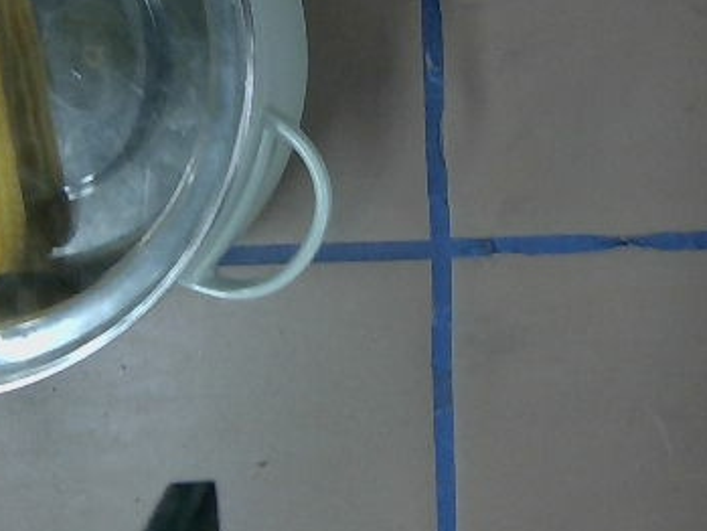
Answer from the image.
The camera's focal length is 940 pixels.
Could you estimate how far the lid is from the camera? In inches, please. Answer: 15.5 in from the camera.
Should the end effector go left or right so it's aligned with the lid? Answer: Hmm, left.
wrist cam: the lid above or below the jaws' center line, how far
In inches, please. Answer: Move 3.6 in up.
